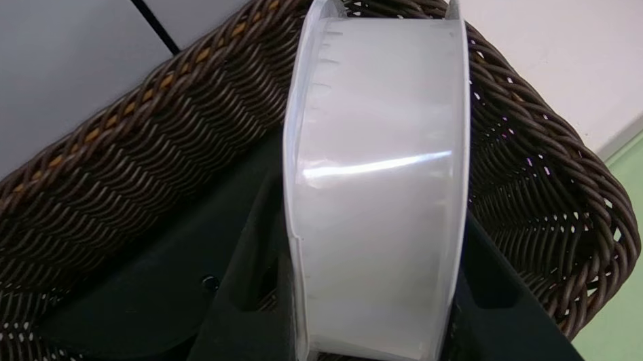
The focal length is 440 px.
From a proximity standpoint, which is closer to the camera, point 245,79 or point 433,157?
point 433,157

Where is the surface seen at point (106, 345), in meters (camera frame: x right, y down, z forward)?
(-0.113, 0.087, 0.226)

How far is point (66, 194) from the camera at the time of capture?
21.0 cm

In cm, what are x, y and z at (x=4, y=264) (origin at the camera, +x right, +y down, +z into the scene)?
(-16.0, 4.2, 21.8)

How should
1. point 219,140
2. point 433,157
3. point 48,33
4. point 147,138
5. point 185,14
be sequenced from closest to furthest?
point 433,157
point 48,33
point 185,14
point 147,138
point 219,140

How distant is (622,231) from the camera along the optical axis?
0.17 meters

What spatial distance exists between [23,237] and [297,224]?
0.544 ft

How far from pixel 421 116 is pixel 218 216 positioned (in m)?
0.15

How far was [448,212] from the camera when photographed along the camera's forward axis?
0.393 ft

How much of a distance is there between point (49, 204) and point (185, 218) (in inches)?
2.56

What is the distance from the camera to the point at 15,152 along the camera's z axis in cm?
19.4

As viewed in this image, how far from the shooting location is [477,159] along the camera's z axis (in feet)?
0.74

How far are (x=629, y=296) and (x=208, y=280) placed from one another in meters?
0.24

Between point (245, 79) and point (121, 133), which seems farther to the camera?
point (245, 79)

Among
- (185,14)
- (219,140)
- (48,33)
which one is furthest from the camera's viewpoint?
(219,140)

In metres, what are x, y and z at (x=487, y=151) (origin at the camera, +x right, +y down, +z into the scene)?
(0.082, -0.014, 0.217)

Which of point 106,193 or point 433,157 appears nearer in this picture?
point 433,157

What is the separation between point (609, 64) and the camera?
0.30 m

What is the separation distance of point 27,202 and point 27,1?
0.09 meters

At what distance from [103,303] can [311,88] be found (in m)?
0.17

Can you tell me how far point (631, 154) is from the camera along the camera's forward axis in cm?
27.8

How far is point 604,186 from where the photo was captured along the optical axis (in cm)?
17.7

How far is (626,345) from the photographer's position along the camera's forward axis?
0.813 feet
